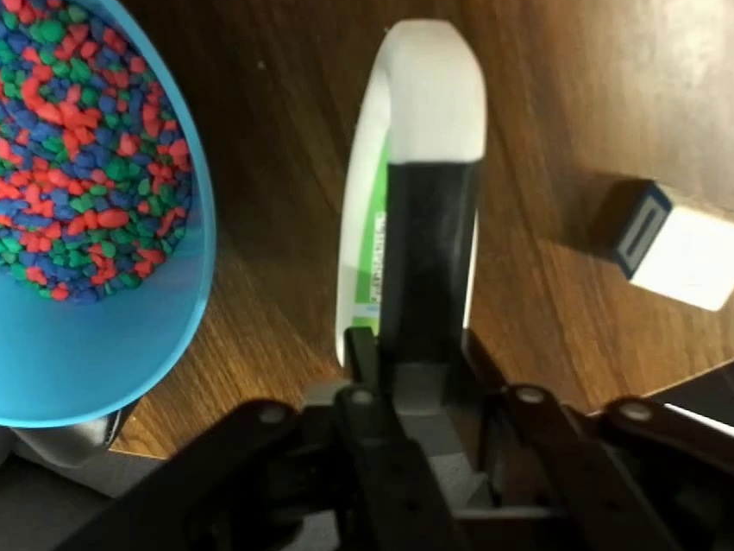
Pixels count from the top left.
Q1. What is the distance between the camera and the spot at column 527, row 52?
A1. The spot at column 527, row 52 is at a depth of 22.7 cm.

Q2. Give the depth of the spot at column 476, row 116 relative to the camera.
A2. In camera coordinates, the spot at column 476, row 116 has a depth of 13.2 cm.

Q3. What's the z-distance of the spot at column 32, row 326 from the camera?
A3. The spot at column 32, row 326 appears at a camera distance of 26.2 cm.

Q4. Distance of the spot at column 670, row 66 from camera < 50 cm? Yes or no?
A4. yes

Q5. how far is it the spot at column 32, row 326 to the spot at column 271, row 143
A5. In the real scene, the spot at column 32, row 326 and the spot at column 271, row 143 are separated by 13.2 cm, point to point.

